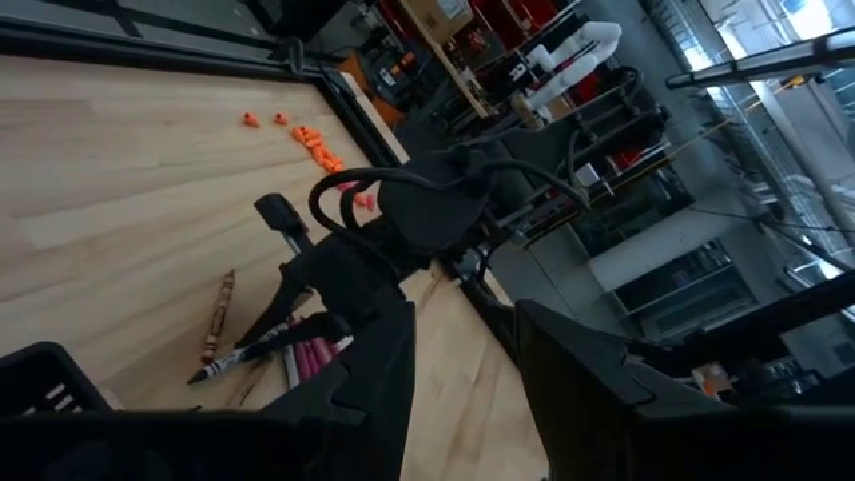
> For a straight-on approach to the brown crayon seen at (209, 352), what lateral and vertical repositioning does the gripper need first in centimeters? Answer in JSON. Count right and up as positive.
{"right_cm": -17.7, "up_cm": -13.0}
> For a straight-on approach to the black basket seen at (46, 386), what lateral and vertical repositioning does the gripper need first in centimeters? Answer in JSON. Positive means right and up.
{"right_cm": -19.3, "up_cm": -7.8}
> Is the brown crayon seen at (209, 352) beyond where the jaws end up after a 8 cm advance along their pointing direction? Answer in JSON.
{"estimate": true}
> Tell me the along-axis distance from the gripper's tips to the black basket. Use centimeters. Answer in JSON.
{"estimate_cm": 7.1}
